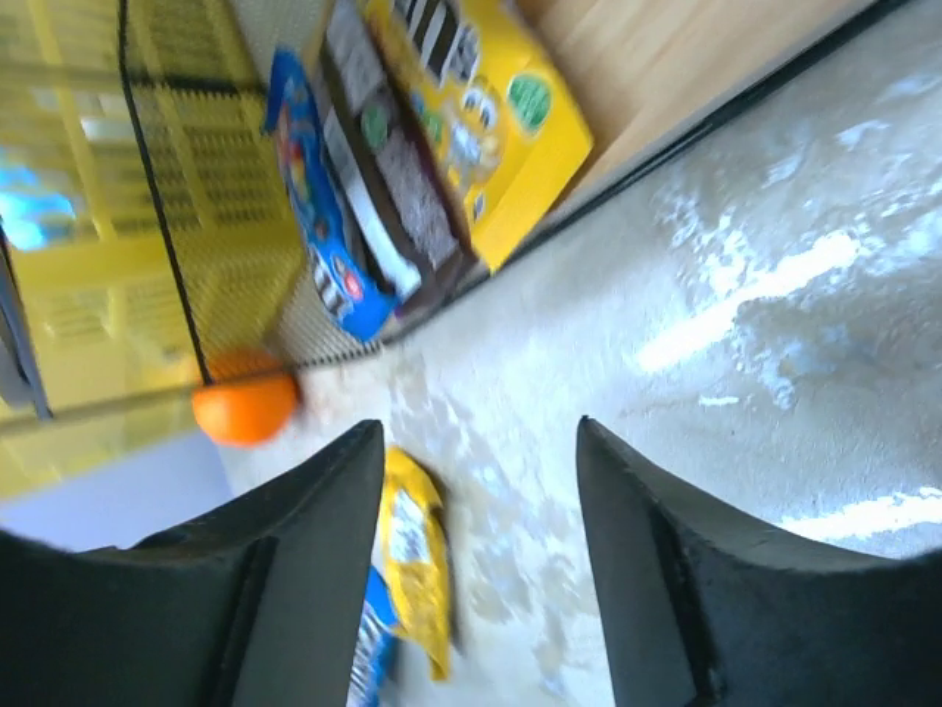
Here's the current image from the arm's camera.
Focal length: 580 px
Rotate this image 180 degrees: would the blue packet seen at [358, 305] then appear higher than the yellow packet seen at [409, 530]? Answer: No.
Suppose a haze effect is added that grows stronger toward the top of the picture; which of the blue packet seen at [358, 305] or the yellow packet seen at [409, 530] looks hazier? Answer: The blue packet.
